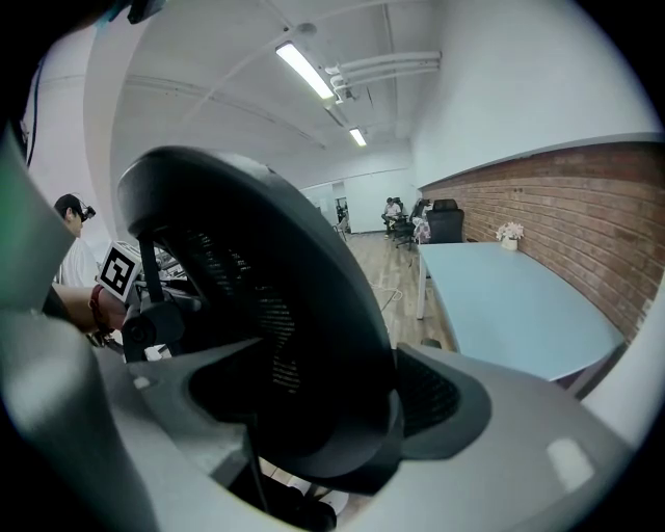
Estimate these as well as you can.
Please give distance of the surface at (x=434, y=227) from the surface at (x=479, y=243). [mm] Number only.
1015
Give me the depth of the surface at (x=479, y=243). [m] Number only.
1.054
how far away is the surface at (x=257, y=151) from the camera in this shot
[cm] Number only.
377.3
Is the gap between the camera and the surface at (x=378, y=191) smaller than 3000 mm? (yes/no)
no
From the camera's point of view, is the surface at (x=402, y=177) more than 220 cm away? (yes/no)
yes
